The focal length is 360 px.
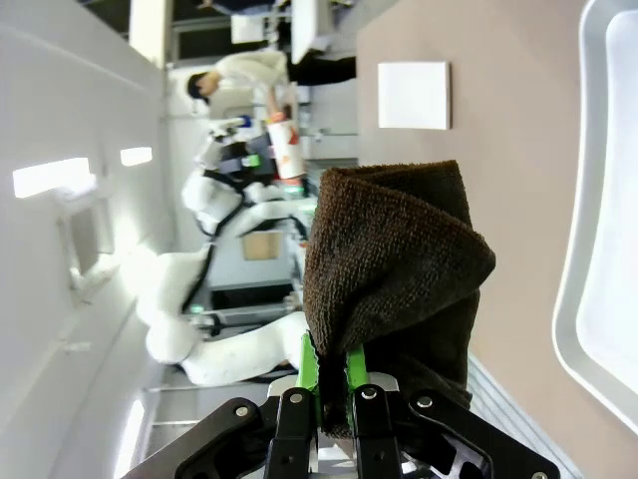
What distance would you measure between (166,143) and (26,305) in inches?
152.21

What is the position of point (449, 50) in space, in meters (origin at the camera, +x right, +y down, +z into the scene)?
(0.202, -0.305, 0.484)

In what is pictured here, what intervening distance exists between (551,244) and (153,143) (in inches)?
201.80

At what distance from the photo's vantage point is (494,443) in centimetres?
7.7

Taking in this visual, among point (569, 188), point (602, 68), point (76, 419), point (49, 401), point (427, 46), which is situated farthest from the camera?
point (76, 419)

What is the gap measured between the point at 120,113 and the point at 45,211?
1.839 metres

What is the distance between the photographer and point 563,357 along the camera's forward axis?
29.0 centimetres

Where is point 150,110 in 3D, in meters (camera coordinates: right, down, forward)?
(-2.305, -1.864, 4.365)

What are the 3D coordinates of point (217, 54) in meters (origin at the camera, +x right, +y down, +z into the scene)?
(-1.648, -3.135, 5.211)

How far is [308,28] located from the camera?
1551 millimetres

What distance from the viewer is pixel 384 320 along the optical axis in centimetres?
12.8

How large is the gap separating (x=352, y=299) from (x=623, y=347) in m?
0.299

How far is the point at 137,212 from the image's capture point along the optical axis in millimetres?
3928

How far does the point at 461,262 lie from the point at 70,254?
9.851ft

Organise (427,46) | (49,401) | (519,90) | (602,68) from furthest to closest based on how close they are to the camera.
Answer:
(49,401)
(427,46)
(519,90)
(602,68)

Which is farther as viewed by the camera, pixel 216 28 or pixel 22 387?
pixel 216 28

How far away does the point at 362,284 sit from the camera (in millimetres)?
128

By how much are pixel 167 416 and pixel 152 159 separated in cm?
327.3

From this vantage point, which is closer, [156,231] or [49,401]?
[49,401]

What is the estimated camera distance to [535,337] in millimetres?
372

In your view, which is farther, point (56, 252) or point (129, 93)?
point (129, 93)

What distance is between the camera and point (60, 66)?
81.41 inches

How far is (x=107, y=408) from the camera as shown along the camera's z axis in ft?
8.423
